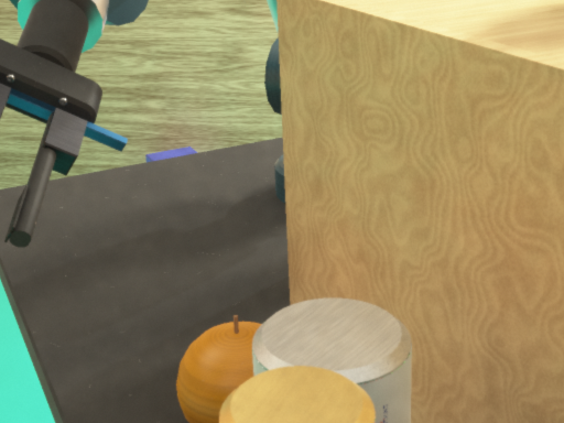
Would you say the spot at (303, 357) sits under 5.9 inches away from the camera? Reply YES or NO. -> NO
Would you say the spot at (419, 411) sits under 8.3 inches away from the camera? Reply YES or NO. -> NO
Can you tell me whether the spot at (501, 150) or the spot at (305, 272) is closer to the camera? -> the spot at (501, 150)
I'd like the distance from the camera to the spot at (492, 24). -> approximately 15.7 inches
